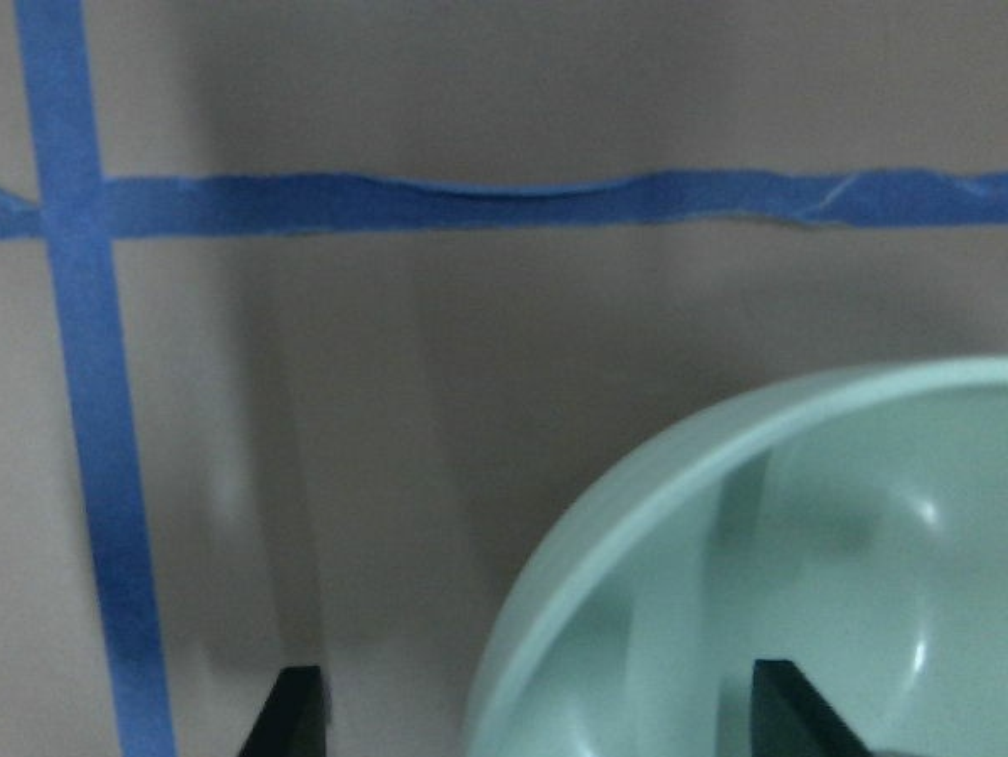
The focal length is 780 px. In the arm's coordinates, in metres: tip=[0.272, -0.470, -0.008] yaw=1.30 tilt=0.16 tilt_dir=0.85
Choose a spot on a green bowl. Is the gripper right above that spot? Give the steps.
Green bowl: at (814, 521)
Going straight down, the gripper lands at: (533, 688)
Offset right in the picture: about 0.053 m
Offset up in the picture: about 0.036 m
Picture right, in the arm's axes = (cos(yaw), sin(yaw)) = (cos(1.30), sin(1.30)) = (0.267, 0.964)
Picture up, in the arm's axes = (-sin(yaw), cos(yaw)) = (-0.964, 0.267)
Move = offset right * picture right + offset up * picture up = 0.053 * (0.267, 0.964) + 0.036 * (-0.964, 0.267) = (-0.021, 0.061) m
Goal = tip + move = (0.272, -0.470) + (-0.021, 0.061) = (0.251, -0.409) m
Distance to move = sqrt((-0.021)^2 + 0.061^2) = 0.065 m
Lined up (within 0.02 m)? 0.065 >= 0.02, so no
